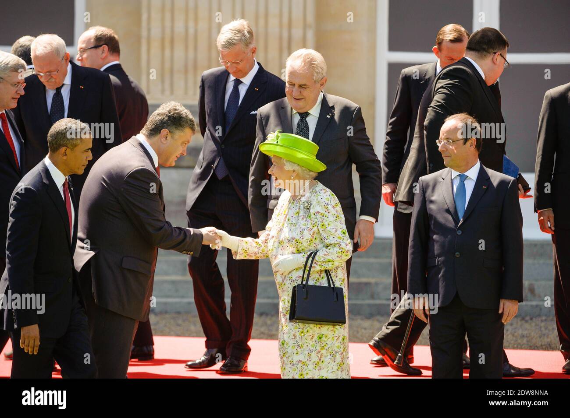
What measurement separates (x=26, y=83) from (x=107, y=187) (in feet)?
6.06

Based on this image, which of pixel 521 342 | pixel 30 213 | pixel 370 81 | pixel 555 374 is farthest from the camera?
pixel 370 81

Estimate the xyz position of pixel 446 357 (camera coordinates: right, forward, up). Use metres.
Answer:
(0.86, 4.40, -0.79)

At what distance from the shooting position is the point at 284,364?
4.21m

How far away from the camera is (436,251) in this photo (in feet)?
14.6

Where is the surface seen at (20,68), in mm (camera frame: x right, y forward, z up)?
(-1589, 4953, 842)

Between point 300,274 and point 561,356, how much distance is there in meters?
2.81

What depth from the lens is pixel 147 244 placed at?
428 centimetres

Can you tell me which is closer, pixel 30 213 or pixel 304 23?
pixel 30 213

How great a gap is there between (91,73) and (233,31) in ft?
3.39

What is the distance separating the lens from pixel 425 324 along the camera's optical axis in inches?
205

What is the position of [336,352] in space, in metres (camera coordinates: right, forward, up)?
(0.26, 4.19, -0.73)

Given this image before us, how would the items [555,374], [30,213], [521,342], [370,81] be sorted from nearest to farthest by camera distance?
1. [30,213]
2. [555,374]
3. [521,342]
4. [370,81]

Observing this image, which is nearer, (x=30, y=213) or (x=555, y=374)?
(x=30, y=213)

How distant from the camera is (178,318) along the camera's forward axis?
830cm

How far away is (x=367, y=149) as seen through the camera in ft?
16.5

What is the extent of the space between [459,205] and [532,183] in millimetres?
5279

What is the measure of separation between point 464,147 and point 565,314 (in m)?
1.80

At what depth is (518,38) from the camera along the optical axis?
9375 mm

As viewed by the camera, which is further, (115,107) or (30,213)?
(115,107)

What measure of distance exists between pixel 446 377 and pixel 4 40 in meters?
7.19

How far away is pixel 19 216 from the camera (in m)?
3.99

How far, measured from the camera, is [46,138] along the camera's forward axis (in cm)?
550
